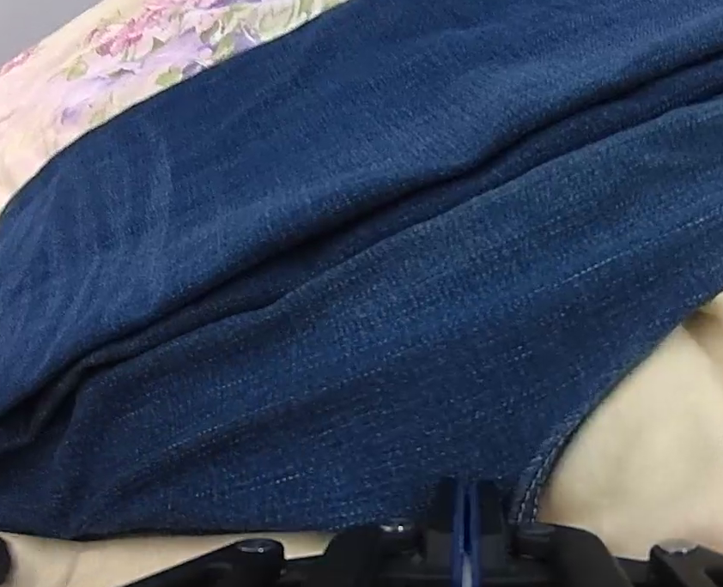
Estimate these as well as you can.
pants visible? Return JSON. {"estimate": true}
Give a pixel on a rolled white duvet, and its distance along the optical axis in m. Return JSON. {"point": null, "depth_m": null}
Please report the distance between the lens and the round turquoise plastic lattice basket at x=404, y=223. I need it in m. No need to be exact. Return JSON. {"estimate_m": null}
